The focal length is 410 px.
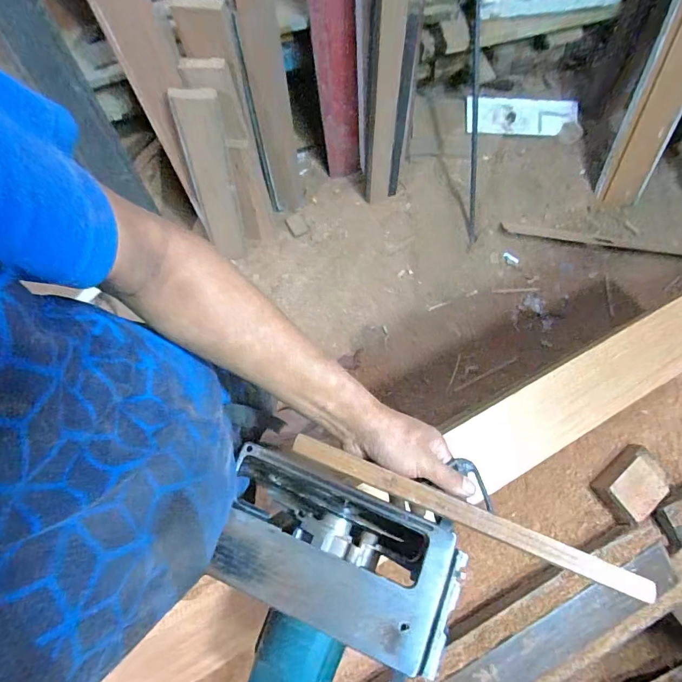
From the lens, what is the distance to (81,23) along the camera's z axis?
1006 millimetres

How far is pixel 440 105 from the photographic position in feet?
4.725

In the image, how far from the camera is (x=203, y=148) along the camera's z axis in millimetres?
1089

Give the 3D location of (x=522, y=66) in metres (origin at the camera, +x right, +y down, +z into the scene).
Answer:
(0.597, -0.903, 1.344)

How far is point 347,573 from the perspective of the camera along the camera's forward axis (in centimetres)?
39.4

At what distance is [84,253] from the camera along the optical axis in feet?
0.822

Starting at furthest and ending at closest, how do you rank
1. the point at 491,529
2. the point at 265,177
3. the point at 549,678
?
the point at 265,177, the point at 549,678, the point at 491,529

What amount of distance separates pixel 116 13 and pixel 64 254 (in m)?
0.948

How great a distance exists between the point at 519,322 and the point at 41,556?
54.86 inches

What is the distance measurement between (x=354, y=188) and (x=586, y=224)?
80.0 centimetres

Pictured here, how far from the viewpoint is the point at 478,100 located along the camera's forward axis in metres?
1.427

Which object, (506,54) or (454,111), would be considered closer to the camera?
(506,54)

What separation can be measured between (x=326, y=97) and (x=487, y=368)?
0.976 metres

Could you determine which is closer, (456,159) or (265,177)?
(265,177)

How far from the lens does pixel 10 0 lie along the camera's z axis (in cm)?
80.3

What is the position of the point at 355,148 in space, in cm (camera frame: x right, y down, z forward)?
(5.0, -64.5, 136.6)

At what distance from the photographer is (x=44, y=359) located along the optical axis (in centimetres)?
20.8

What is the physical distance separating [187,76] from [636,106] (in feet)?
4.239

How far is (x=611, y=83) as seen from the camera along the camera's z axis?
1.373 m

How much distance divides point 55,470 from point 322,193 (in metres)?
1.373

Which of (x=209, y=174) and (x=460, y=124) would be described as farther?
(x=460, y=124)

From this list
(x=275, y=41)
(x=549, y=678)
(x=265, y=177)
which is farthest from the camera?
(x=265, y=177)

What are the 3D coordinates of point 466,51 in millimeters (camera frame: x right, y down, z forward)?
(351, -810, 1142)
